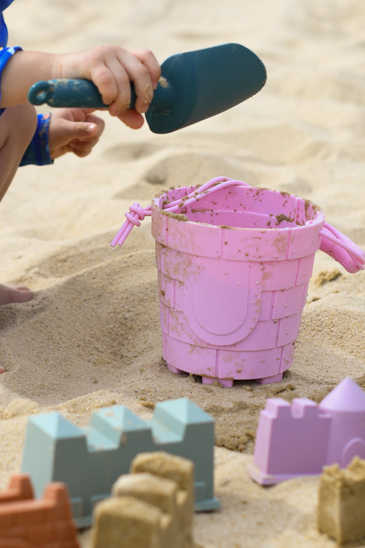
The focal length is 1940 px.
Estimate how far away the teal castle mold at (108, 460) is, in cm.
146.3
